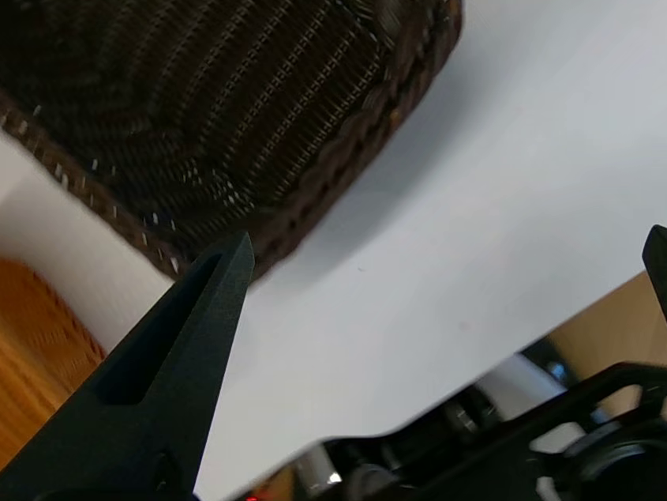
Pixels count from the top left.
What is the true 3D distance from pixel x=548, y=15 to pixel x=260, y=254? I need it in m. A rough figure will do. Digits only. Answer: 0.24
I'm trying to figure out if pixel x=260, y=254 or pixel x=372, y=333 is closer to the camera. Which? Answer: pixel x=260, y=254
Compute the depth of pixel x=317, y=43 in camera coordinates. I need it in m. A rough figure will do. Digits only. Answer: 0.35
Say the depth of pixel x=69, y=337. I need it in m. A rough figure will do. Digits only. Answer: 0.40
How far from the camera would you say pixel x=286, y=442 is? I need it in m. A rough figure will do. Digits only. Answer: 0.40
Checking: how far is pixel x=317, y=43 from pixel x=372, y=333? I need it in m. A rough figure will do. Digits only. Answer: 0.21
